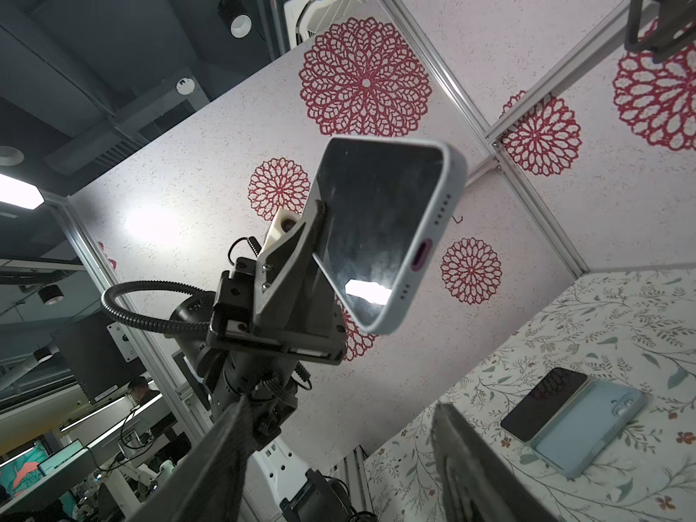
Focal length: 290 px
the screen at (375, 231) or the empty blue case at (587, 424) nearer camera ... the screen
dist the screen at (375, 231) to the surface at (212, 202) ... 29.5 inches
farther one between the surface at (277, 463) and the surface at (371, 284) ... the surface at (277, 463)
true distance the empty blue case at (587, 424) to the surface at (246, 371) ... 18.6 inches
the surface at (246, 371) depth (from camera) ... 8.4 inches
